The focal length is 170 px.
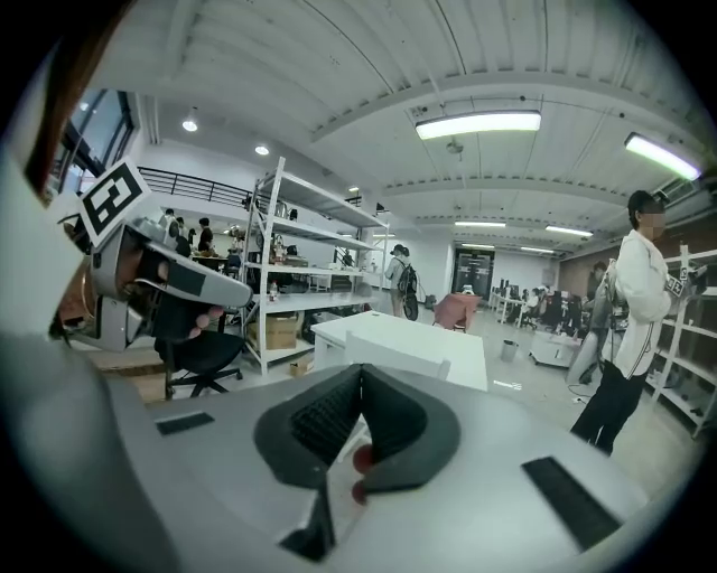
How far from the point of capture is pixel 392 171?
2.873 meters

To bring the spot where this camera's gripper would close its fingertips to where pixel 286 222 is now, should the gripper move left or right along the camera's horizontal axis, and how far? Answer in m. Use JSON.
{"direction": "left", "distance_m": 0.646}

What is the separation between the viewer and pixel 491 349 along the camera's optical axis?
237.2cm

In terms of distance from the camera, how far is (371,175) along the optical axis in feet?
10.184

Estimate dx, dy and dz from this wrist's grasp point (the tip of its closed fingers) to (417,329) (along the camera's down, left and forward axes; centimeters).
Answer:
(26.6, -37.5, 90.7)

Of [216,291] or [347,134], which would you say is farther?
[347,134]

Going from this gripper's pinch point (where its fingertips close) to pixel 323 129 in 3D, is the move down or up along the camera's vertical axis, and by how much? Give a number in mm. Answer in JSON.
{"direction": "up", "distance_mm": 2070}

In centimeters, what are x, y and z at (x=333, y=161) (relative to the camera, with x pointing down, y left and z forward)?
(-191.2, 42.4, 237.5)

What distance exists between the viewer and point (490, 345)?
255.4 cm

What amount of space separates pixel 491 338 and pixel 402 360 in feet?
11.931

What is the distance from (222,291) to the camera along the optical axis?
115 millimetres

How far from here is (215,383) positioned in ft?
3.021

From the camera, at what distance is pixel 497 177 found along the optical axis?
2.156 metres

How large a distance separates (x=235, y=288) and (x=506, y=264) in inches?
251.38

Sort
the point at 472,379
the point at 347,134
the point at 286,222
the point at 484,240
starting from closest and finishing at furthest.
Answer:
the point at 472,379 < the point at 286,222 < the point at 347,134 < the point at 484,240

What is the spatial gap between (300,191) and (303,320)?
148.4cm

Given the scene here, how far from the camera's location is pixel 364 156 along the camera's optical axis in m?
2.482

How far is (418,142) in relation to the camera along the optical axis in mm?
1946

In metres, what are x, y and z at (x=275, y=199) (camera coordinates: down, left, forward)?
(-0.693, 0.731, 1.285)

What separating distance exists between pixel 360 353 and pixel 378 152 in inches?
116.01

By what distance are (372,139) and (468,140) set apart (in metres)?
1.352

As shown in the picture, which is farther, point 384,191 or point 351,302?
point 384,191

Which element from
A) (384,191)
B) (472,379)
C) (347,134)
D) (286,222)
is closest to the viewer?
(472,379)

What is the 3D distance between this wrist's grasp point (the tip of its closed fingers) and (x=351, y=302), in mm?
2254

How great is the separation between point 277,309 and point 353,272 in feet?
3.707

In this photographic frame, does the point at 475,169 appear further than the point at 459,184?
No

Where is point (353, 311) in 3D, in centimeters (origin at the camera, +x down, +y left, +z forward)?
(58.9, 11.2, 304.0)
